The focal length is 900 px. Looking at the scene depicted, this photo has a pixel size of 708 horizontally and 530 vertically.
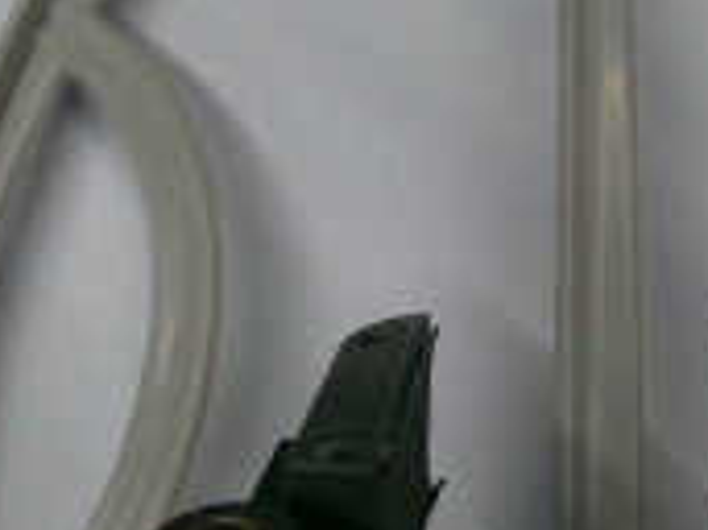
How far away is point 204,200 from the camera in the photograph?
0.144m

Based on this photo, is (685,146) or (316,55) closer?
(685,146)

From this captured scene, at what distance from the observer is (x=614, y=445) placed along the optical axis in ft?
0.359

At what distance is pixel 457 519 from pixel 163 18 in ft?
0.351

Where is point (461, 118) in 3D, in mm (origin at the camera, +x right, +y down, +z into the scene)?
(18, -24, 147)

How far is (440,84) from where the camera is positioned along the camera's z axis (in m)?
0.152

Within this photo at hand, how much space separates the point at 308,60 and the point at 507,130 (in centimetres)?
3.9

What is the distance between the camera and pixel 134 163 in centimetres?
15.0

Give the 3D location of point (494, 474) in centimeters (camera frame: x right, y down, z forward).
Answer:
(1.9, 2.8, 11.8)

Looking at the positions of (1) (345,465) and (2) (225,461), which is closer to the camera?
(1) (345,465)

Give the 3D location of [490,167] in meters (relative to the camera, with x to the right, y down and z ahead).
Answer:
(0.022, -0.015, 0.141)

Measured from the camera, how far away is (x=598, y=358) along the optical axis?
0.115 m

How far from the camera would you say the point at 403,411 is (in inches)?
3.08

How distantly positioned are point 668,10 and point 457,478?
0.090 meters

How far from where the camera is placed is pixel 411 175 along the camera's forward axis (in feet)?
0.469

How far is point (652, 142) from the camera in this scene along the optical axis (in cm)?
14.0

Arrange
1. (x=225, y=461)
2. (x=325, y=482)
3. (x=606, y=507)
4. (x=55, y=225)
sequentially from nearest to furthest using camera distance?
(x=325, y=482) < (x=606, y=507) < (x=225, y=461) < (x=55, y=225)

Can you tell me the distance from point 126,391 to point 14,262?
0.101 ft

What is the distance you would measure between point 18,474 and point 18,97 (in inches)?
2.63

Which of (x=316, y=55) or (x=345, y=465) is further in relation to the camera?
(x=316, y=55)

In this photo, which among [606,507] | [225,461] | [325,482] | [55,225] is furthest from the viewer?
[55,225]

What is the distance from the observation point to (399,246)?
0.137m

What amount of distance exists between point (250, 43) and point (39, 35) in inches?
1.49
